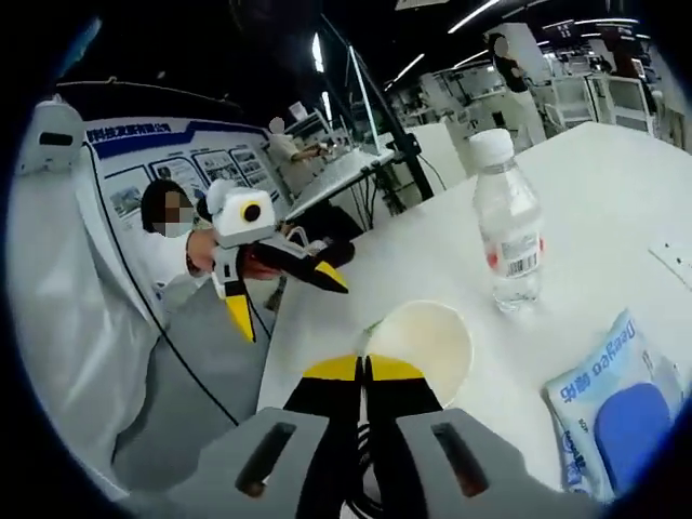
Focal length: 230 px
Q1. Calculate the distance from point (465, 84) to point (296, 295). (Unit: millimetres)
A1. 5277 millimetres

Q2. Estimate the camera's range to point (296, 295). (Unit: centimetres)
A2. 46.4 centimetres

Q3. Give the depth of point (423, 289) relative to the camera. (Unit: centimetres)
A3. 30.0 centimetres

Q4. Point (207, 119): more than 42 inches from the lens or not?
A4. yes

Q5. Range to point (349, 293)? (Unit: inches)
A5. 14.9 inches

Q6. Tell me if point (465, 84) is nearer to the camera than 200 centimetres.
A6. no

